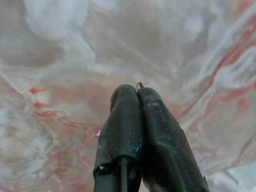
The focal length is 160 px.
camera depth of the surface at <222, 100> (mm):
276
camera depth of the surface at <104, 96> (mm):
217
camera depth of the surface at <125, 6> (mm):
158
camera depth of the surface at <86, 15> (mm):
155
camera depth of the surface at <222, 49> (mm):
213
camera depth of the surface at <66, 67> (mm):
181
